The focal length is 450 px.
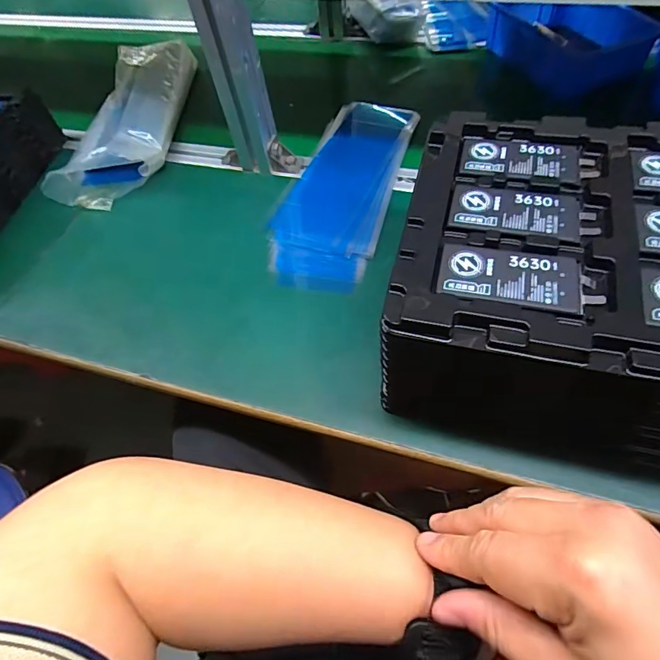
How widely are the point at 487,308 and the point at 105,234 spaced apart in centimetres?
45.3

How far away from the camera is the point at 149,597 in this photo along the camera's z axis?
171 millimetres

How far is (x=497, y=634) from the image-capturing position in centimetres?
17.8

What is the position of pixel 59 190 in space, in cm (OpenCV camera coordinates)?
(-33.5, -17.4, 55.2)

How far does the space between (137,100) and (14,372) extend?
0.866 metres

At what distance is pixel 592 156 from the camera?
13.27 inches

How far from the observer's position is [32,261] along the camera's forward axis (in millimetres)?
512

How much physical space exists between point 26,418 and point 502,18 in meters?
1.348

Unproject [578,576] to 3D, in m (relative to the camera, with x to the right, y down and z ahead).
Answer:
(0.082, 0.082, 0.147)

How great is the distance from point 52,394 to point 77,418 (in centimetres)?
9.3

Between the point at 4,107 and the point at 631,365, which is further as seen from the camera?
the point at 4,107

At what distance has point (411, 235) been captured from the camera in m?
0.309

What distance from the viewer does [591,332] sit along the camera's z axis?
0.248 metres

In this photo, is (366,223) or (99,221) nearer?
(366,223)

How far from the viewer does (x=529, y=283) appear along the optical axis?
27.6 centimetres

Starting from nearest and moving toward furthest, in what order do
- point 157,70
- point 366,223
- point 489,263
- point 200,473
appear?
point 200,473 → point 489,263 → point 366,223 → point 157,70

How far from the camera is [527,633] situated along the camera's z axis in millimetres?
172

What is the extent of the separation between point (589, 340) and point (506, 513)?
0.375 feet

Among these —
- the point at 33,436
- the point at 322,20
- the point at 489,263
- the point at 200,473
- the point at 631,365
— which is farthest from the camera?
the point at 33,436

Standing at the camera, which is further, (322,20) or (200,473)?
(322,20)

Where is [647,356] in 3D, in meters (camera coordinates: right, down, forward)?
(0.174, 0.014, 0.243)

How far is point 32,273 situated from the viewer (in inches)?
19.77

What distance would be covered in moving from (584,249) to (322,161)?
0.350 m
